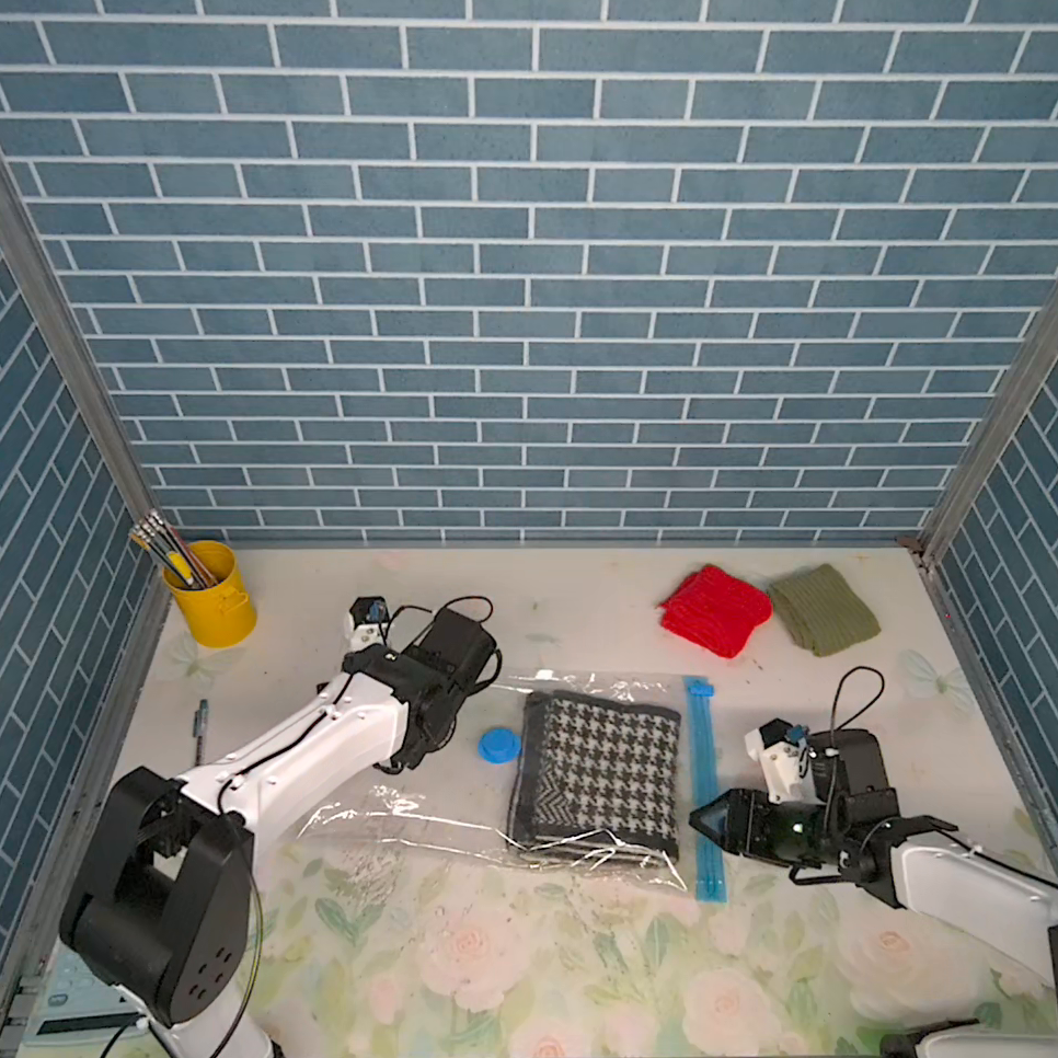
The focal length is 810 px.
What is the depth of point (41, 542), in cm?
95.0
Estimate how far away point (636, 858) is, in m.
0.890
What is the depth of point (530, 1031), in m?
0.802
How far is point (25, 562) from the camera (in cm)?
92.5
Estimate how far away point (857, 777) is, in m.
0.723
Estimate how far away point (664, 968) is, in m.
0.843
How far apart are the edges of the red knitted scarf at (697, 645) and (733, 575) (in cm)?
12.3
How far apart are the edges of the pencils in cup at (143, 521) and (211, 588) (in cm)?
11.6
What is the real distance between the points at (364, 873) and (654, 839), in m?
0.327
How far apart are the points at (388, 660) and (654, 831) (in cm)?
40.5
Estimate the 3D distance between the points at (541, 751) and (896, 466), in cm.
67.2
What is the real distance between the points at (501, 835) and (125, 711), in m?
0.542
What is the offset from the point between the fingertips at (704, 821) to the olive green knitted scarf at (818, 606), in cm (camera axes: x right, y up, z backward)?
20.0, 24.5, -19.4
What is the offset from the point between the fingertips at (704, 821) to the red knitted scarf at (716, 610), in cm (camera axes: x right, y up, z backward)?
6.1, 23.9, -19.4
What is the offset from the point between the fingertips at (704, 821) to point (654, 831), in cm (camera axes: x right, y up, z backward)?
-5.9, -0.7, 1.4
